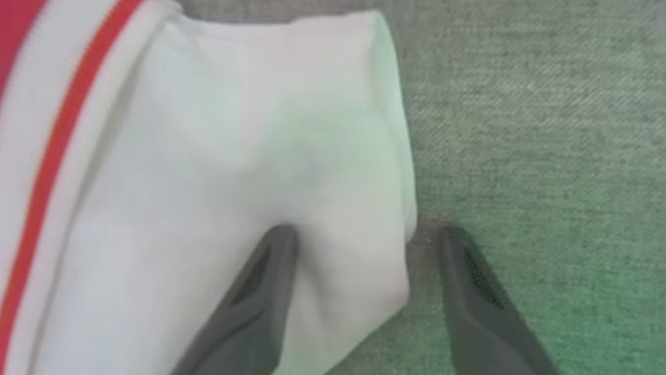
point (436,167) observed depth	9.9cm
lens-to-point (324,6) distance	10.1cm
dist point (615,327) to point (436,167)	4.8cm
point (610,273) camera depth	9.4cm
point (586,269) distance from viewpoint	9.5cm
